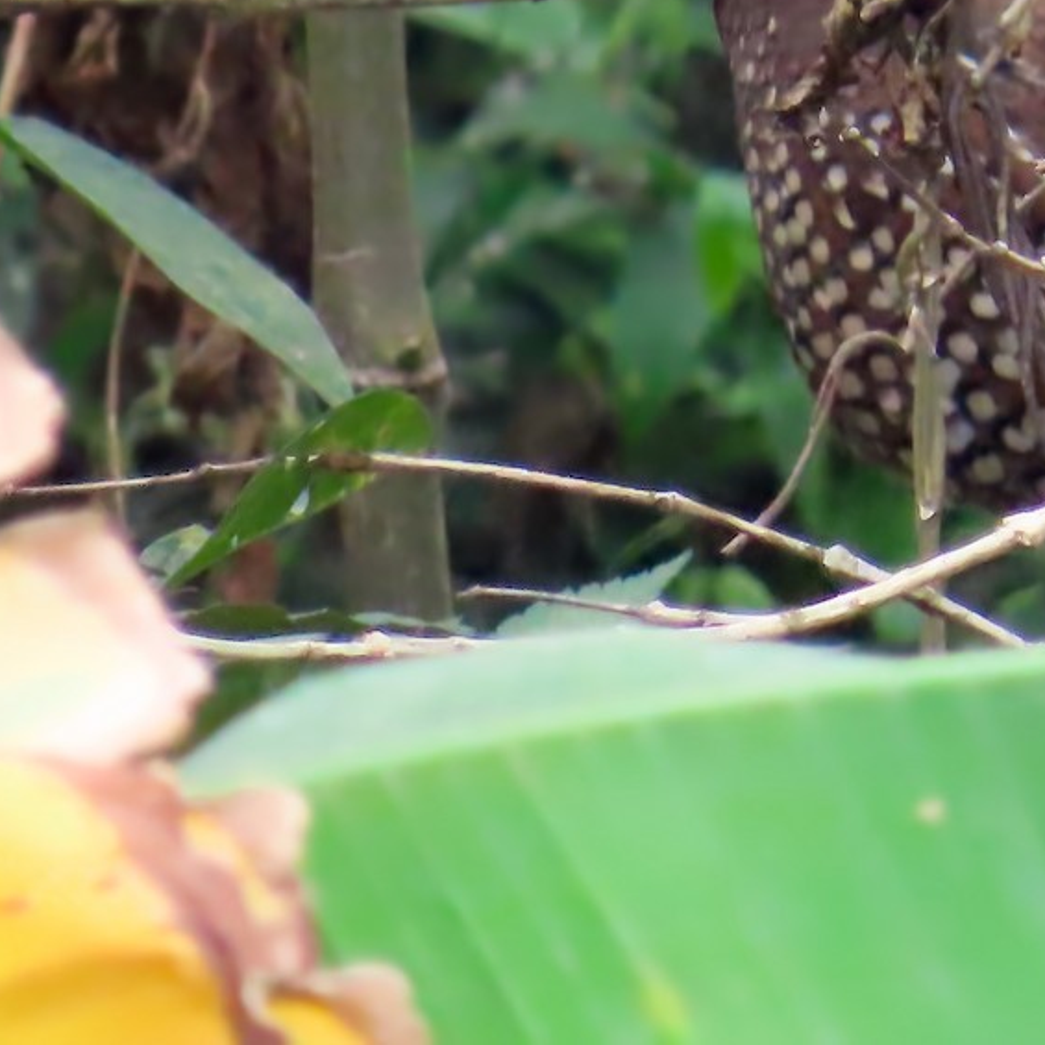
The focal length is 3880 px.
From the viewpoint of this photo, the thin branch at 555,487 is 58.7 cm away.
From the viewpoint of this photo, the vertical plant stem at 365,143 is 66.9 cm away.
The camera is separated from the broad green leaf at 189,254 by 58.8 cm.
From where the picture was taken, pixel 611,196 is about 98.4 cm away.
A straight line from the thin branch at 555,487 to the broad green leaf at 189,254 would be 6.6 cm long.
